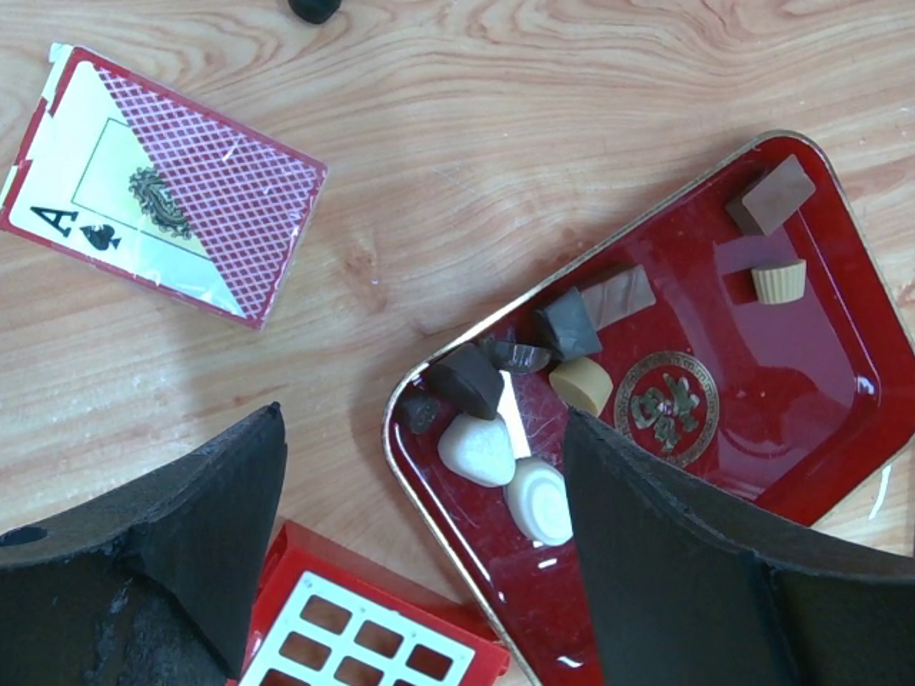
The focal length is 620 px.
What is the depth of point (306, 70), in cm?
23.8
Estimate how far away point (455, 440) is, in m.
0.245
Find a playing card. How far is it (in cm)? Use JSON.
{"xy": [169, 186], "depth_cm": 20.8}
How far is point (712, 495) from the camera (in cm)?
9.4
